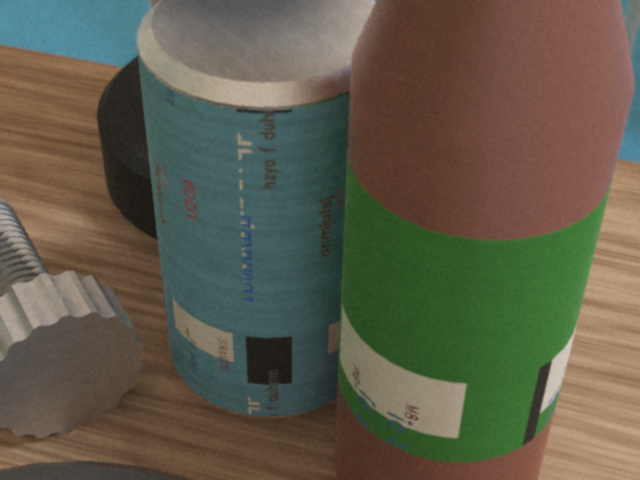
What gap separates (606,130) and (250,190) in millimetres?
93

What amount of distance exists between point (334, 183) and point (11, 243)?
0.122 metres

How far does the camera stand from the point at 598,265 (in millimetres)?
392

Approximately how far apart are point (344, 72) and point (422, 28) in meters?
0.054

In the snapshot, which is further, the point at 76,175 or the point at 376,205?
the point at 76,175

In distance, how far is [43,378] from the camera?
31.2 cm

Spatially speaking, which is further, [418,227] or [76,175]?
[76,175]

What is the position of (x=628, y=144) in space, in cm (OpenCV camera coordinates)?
(56.8, -17.6, 201.8)

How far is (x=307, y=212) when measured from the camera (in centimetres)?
28.0

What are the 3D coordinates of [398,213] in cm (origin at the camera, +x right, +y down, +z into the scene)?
(1.7, -0.6, 23.2)

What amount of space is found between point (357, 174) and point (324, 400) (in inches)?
4.44

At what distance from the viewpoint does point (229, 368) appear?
0.320 metres

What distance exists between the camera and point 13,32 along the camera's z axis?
7.454 feet

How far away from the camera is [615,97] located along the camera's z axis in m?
0.218

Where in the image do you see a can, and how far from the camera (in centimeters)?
[251, 192], 27.4 centimeters

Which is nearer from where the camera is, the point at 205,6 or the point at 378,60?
the point at 378,60

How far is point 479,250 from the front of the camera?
229mm

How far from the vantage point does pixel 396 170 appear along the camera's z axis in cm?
22.5
